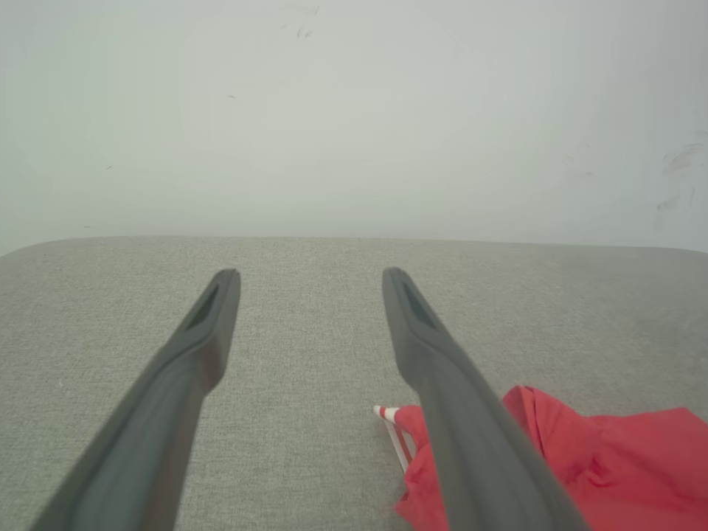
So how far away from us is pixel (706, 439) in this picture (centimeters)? 23.3 cm.
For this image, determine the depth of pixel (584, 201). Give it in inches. 28.8 in.
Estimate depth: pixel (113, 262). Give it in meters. 0.399 m.
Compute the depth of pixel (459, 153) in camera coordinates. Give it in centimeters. 64.0 cm.
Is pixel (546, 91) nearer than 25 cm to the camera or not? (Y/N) N.
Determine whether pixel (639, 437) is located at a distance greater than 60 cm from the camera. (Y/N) N.
